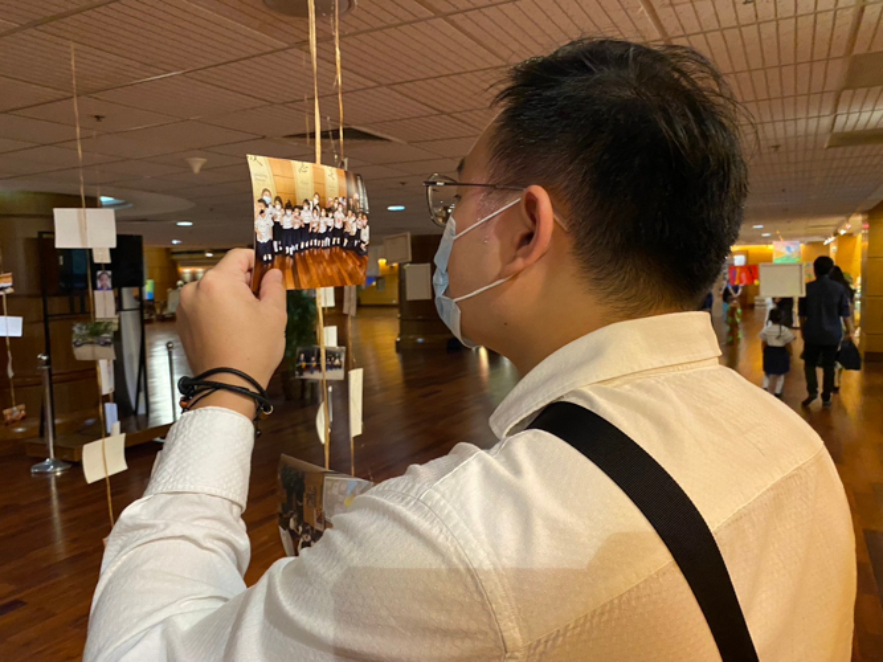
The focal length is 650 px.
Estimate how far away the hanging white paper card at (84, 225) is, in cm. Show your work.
Opposite edges: (54, 227), (115, 227)
Real span ≈ 30.7 cm
Span in the image = 115 - 54 = 61 px
Distance = focal length · real span / span in the image = 650 · 30.7 / 61 = 327.1 cm
